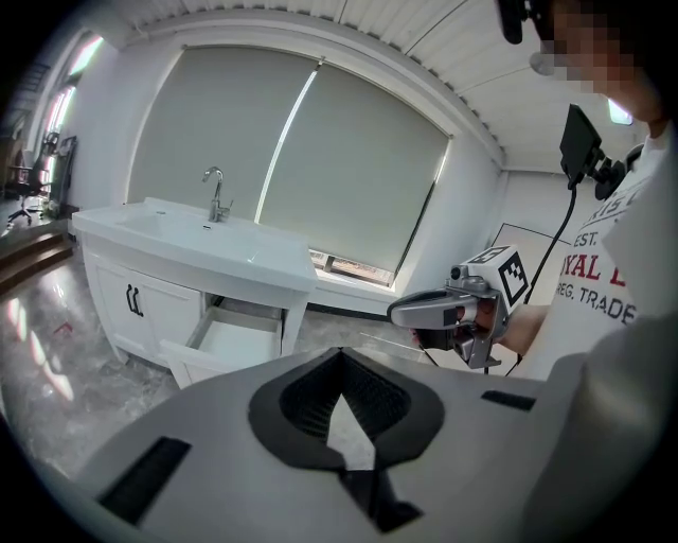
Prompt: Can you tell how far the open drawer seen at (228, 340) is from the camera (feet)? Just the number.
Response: 1.4

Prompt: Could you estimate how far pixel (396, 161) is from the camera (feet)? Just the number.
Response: 5.0

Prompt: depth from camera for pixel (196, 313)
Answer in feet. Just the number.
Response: 1.4

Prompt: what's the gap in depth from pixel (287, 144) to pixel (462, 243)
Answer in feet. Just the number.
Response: 2.2

